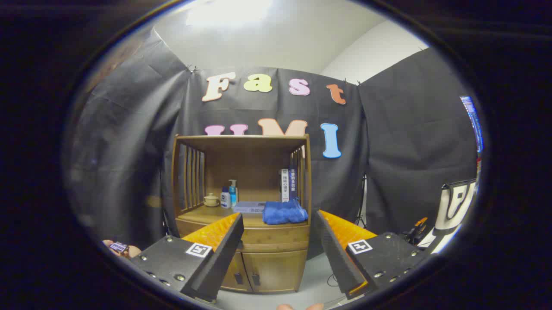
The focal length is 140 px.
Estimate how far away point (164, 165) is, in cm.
75.1
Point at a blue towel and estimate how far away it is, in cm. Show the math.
Position in the image: (280, 212)
Opposite edges: (262, 214), (304, 209)
Apparent size = sqrt((304 - 262)^2 + (214 - 209)^2) = 42 px
Real size ≈ 15.9 cm
Distance from the camera = focal length * real size / apparent size = 140 * 15.9 / 42 = 53.0 cm
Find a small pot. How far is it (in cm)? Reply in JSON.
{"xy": [211, 203], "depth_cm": 69.7}
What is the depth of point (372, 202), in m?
1.006
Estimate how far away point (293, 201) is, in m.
0.618
